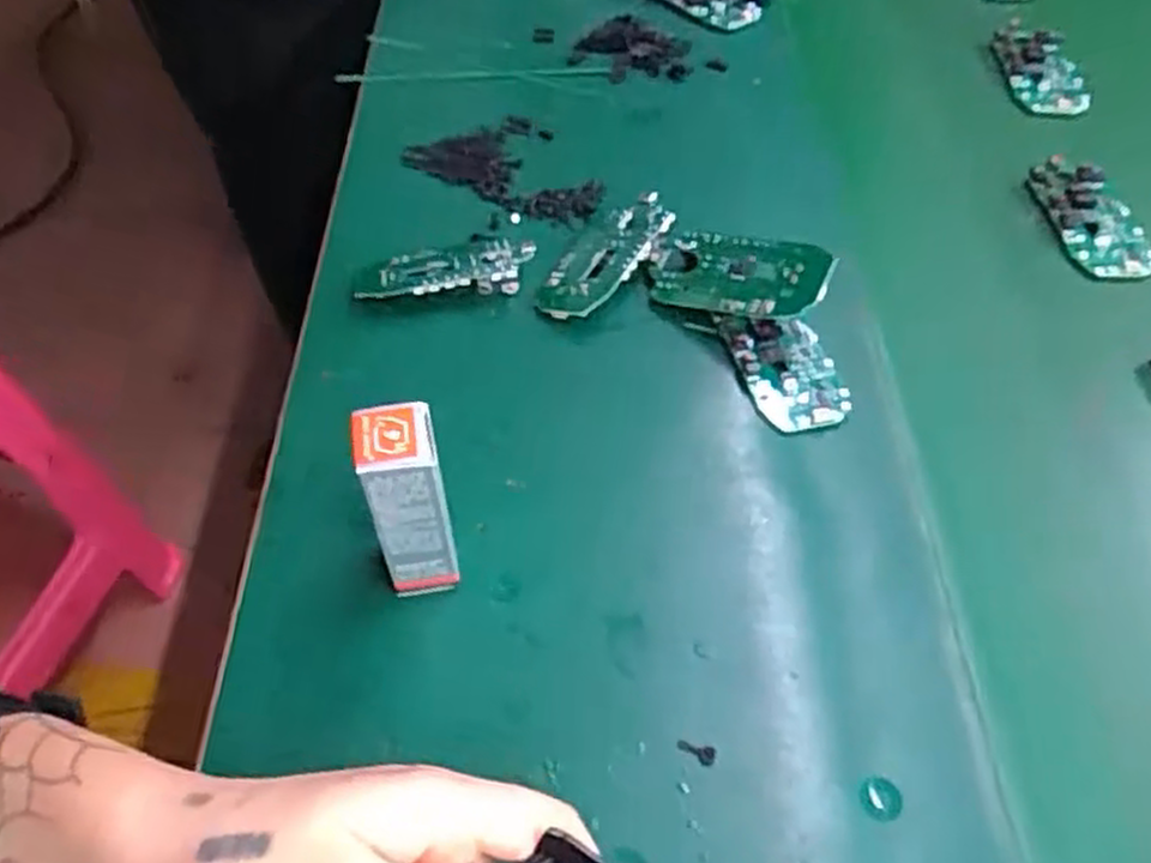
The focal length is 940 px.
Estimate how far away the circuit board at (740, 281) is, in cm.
48.0
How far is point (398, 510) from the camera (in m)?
0.358
